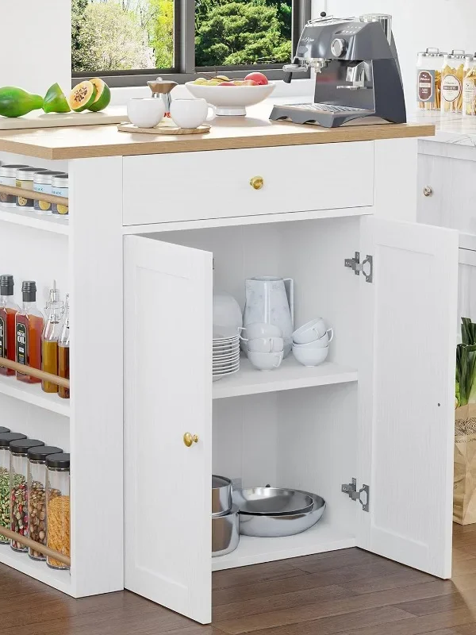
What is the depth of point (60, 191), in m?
4.314
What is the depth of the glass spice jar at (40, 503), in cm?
464.5
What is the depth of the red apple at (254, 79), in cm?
527.4
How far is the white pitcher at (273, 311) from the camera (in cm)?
496.1
